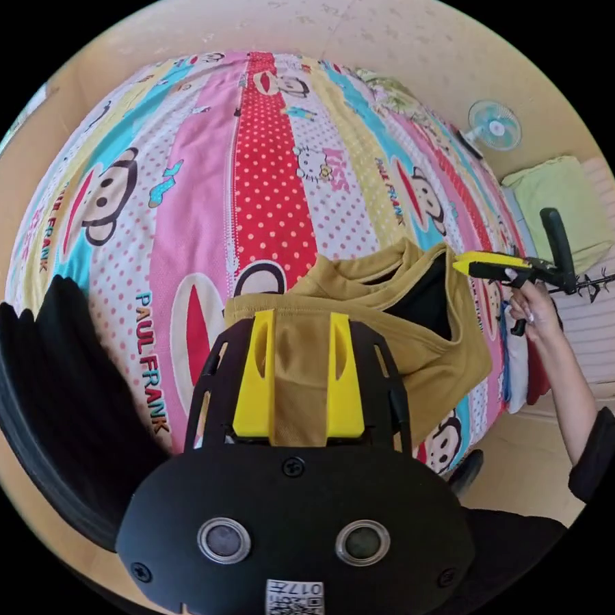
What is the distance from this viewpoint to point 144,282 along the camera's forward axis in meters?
0.178

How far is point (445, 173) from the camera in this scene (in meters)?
0.438

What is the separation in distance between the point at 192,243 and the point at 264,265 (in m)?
0.095

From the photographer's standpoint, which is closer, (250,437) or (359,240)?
(250,437)

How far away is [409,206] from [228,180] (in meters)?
0.331

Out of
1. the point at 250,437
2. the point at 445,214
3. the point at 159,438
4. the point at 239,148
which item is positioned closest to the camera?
the point at 250,437

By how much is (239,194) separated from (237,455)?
27.7 centimetres

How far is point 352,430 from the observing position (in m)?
0.060

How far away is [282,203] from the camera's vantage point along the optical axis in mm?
239

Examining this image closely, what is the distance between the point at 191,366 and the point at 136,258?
0.153 metres

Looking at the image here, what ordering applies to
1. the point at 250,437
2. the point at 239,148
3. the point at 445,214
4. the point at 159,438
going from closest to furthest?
1. the point at 250,437
2. the point at 159,438
3. the point at 239,148
4. the point at 445,214

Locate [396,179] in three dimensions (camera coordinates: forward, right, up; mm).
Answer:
(329, 187, 269)

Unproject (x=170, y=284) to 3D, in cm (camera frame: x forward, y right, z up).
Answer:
(18.9, -15.8, 2.8)

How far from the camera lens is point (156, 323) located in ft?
0.581

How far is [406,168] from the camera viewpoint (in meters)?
0.355

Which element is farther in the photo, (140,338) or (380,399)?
(140,338)

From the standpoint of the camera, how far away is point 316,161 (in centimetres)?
27.1

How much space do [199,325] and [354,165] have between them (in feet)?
1.200

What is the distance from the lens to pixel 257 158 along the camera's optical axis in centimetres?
24.0

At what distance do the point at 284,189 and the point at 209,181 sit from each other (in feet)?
0.354

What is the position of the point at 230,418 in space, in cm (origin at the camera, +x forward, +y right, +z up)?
(6.1, -2.9, -4.1)

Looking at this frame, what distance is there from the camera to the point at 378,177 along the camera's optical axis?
1.022ft

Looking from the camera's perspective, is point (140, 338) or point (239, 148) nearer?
point (140, 338)
